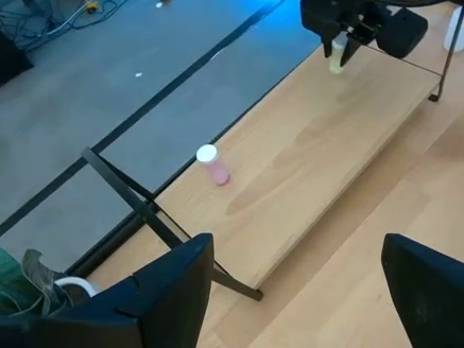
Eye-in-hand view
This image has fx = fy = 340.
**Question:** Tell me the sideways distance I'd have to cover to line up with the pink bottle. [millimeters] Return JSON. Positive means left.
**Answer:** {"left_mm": 85}

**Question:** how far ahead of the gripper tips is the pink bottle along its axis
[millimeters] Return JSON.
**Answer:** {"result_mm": 326}

